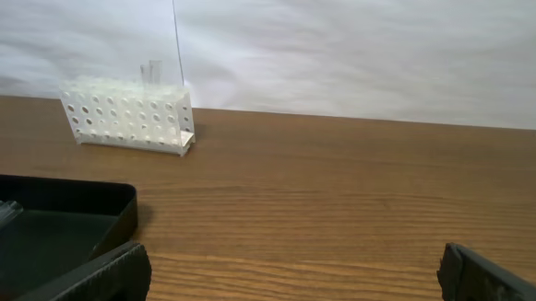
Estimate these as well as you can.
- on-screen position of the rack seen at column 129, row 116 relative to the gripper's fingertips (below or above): Above.
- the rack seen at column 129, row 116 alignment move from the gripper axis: Left: 25 centimeters, down: 7 centimeters.
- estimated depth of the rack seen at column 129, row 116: 44 centimeters.
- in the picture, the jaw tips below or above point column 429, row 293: Above.
